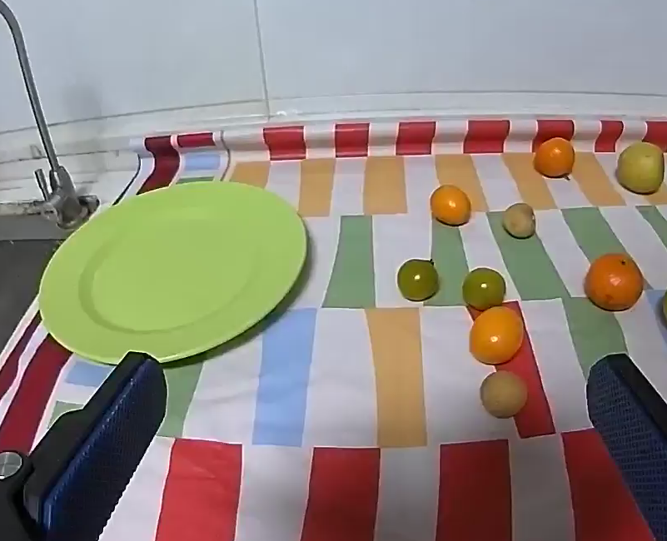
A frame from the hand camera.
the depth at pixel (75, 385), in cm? ~30.7 centimetres
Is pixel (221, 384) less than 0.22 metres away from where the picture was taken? no
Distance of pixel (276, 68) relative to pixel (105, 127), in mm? ~218 millimetres
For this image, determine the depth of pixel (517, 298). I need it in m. ~0.344 metres
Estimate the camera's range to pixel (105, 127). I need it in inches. ~21.2 inches
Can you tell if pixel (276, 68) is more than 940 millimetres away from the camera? no
